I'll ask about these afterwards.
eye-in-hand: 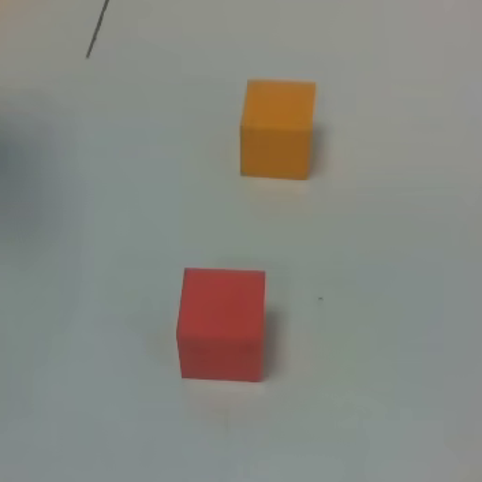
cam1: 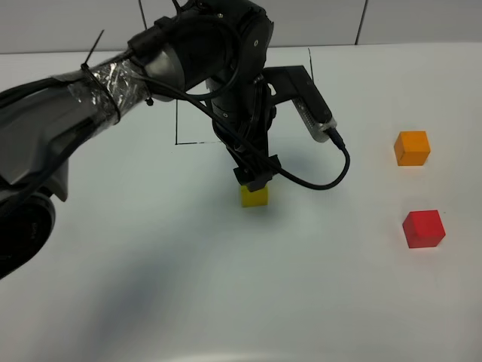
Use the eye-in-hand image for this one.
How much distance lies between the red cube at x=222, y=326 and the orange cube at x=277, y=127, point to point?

The distance from the red cube at x=222, y=326 to the orange cube at x=277, y=127 is 14.1 cm.

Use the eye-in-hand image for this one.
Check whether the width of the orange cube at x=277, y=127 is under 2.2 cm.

No.

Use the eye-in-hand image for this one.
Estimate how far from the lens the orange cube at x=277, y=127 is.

Measured from the camera, the orange cube at x=277, y=127 is 46.7 cm away.

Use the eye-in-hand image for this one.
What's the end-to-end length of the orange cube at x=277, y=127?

From one end to the other, the orange cube at x=277, y=127 is roughly 5.6 cm.

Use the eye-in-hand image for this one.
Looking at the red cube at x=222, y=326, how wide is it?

The red cube at x=222, y=326 is approximately 4.1 cm in width.

